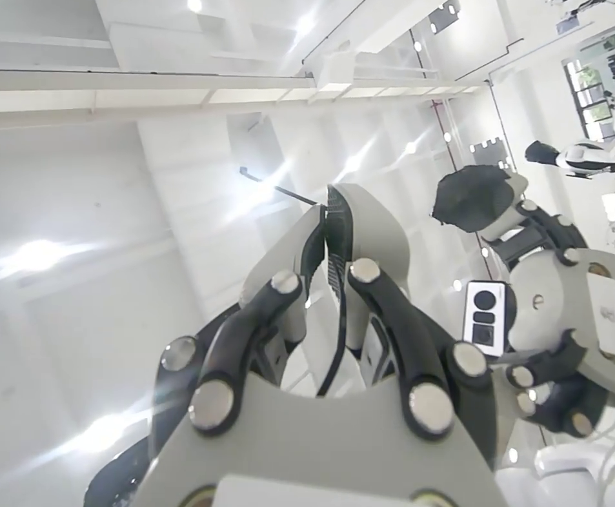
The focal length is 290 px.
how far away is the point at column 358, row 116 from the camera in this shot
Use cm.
about 750.3 cm
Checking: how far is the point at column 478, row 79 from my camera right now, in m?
about 7.660 m
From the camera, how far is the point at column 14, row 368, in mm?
about 4870 mm
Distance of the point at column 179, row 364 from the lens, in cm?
about 7.9 cm
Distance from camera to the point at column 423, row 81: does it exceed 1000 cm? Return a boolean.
false
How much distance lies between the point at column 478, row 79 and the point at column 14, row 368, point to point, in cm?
about 1209.6 cm
